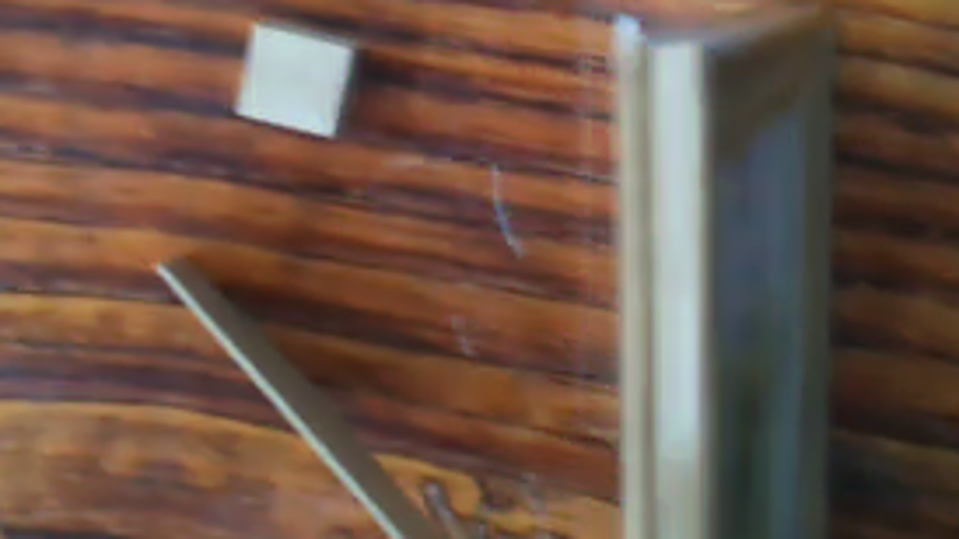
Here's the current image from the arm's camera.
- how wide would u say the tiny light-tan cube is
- 0.031 m.
